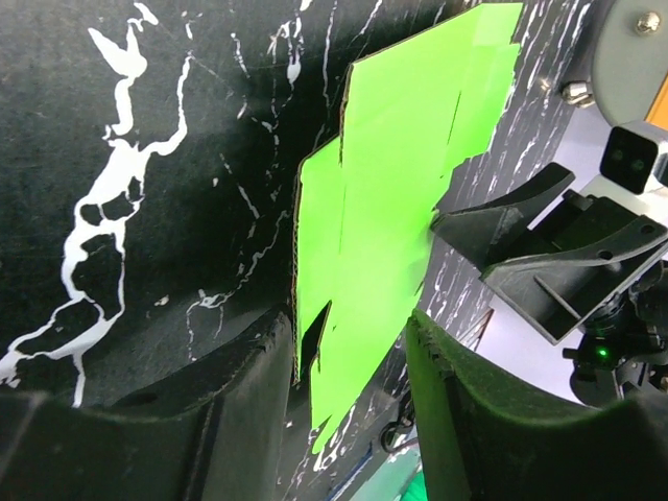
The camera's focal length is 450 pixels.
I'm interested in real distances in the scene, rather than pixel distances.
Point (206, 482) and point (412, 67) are 16.5 cm apart.
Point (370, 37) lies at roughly 16.8 cm from the camera.
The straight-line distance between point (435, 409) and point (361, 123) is 10.7 cm.
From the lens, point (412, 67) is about 18.0 cm away.
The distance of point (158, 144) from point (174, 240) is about 3.0 cm.
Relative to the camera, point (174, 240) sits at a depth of 13.3 cm.
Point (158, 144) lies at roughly 11.5 cm from the camera.
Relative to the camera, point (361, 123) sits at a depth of 16.3 cm.
